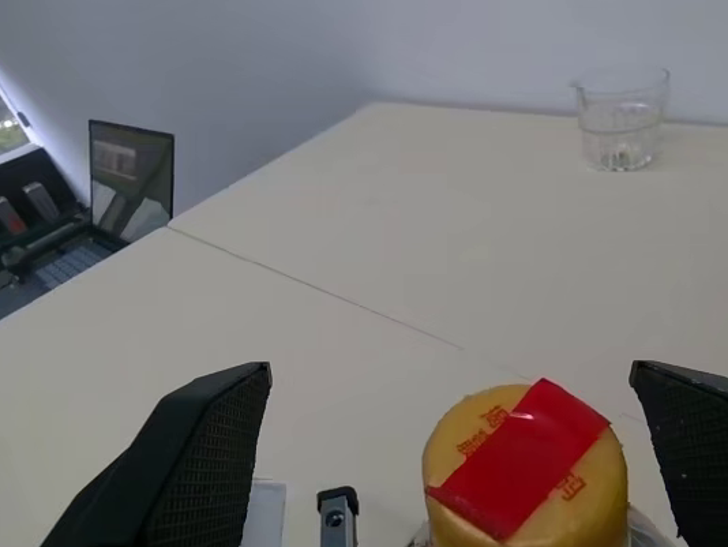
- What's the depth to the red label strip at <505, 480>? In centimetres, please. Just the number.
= 8.1
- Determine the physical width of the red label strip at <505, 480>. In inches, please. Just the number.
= 0.5
